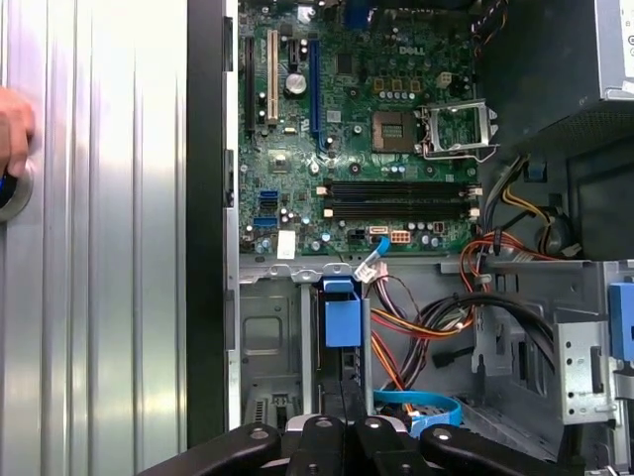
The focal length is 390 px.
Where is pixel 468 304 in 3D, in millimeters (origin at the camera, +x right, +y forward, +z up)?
(130, 336, -53)

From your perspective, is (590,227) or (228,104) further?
(590,227)

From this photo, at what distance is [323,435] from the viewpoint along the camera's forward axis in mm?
105

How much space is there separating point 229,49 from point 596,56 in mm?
236

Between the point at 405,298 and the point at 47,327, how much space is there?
0.336m

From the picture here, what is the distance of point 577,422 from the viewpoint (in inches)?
9.15

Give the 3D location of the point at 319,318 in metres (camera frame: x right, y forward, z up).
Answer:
(0.001, 0.228, -0.044)

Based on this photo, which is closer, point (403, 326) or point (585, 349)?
point (585, 349)

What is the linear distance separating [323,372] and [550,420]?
0.193 m

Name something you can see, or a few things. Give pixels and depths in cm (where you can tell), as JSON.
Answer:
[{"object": "ribbed table", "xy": [99, 297], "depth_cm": 36.0}, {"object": "blue cable", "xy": [422, 401]}]

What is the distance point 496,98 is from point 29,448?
53.3 cm

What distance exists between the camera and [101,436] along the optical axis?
0.354m

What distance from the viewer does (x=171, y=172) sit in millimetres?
374

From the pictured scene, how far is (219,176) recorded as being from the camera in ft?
0.678

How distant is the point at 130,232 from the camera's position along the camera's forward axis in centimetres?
36.7

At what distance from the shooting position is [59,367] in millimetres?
353

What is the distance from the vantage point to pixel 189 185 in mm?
205

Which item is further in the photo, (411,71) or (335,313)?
(411,71)
